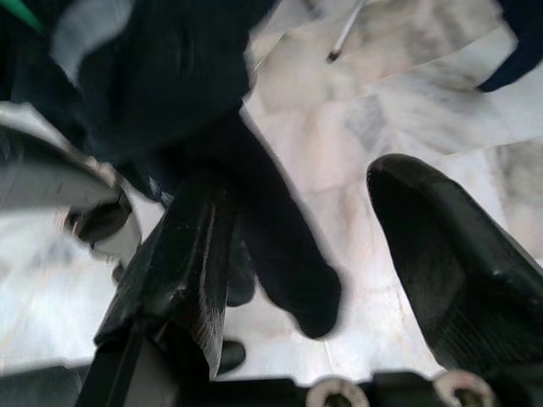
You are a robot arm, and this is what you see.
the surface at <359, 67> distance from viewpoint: 103 centimeters
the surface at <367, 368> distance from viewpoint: 72 centimeters
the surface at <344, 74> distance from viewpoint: 102 centimeters
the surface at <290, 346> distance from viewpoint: 75 centimeters
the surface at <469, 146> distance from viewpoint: 92 centimeters
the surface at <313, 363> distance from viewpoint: 73 centimeters
